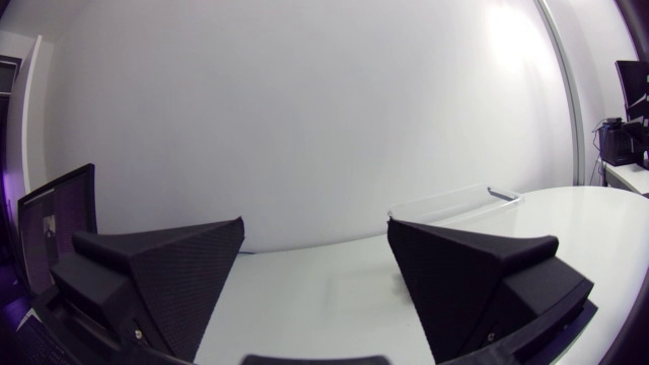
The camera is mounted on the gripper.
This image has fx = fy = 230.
Depth estimate for the point at <330, 21>, please. -> 729 mm
distance from camera to the point at <279, 258>? -> 742 mm
How far away does the point at <415, 24> sit from the point where this was shot? -> 713 mm
how about the point at <337, 324>, is it farther than 300 mm from the camera -> yes
Report the depth value at the point at <481, 319>. -> 37 mm
The point at <359, 288> is how far from the camera? -> 486 mm
In this picture, how far from the camera is the point at <268, 25>? -> 740 mm
Measure how far the point at <359, 288> and the point at <415, 24> are from each other. -> 917 mm
